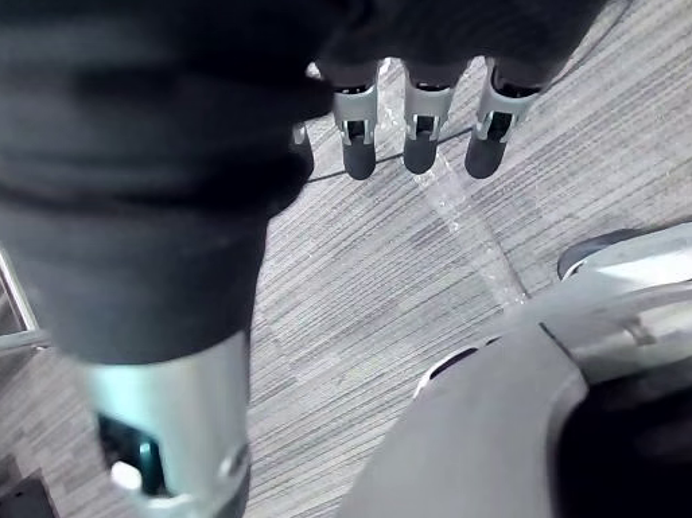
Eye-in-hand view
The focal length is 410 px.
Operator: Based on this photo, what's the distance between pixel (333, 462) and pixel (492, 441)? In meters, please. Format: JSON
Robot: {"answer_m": 0.672}
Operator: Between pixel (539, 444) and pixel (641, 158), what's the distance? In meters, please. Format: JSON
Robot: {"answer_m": 0.529}
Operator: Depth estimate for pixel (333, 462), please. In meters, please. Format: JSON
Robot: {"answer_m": 0.695}
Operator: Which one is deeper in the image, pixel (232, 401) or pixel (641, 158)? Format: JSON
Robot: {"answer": "pixel (641, 158)"}
